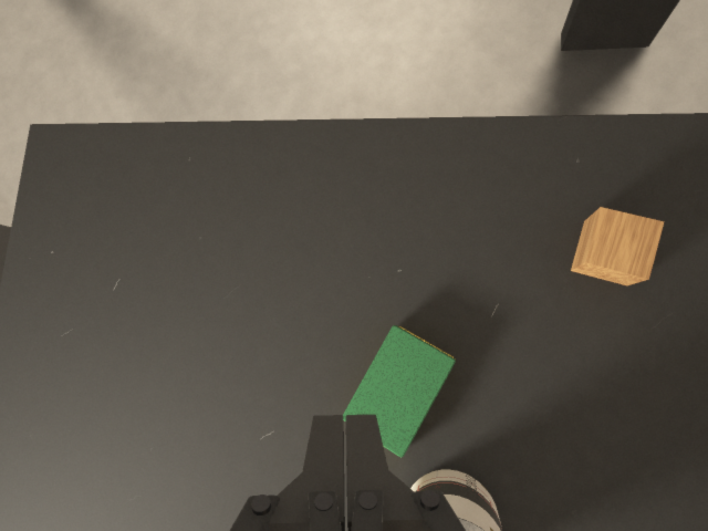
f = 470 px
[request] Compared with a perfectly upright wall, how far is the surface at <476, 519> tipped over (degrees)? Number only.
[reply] 1
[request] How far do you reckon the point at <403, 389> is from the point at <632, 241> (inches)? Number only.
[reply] 7.8
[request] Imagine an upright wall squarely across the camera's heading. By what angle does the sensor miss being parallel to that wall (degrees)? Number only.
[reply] 75
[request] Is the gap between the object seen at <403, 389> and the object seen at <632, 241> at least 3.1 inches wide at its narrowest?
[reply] Yes.
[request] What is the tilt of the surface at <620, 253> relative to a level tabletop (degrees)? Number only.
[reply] 0
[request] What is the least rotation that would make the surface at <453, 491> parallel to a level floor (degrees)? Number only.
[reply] 90
